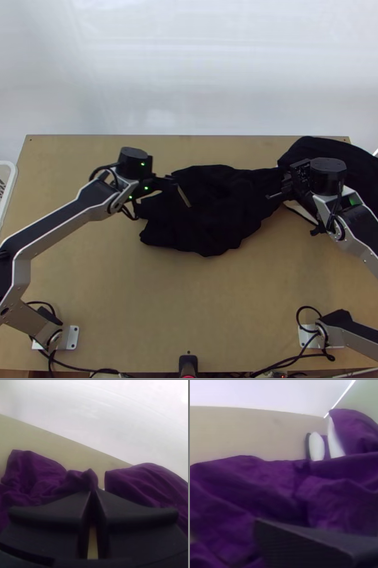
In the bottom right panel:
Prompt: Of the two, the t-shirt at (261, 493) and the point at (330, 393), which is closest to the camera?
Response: The closer one is the t-shirt at (261, 493).

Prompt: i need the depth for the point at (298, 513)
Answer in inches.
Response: Close to 12.0 inches.

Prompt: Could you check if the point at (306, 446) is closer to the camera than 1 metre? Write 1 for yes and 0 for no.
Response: 1

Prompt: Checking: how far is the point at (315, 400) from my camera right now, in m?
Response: The depth is 0.878 metres.

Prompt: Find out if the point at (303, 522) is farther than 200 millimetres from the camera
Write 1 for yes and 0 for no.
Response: 1

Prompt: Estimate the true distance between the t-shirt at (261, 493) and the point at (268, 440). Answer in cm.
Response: Estimated: 19.5 centimetres.

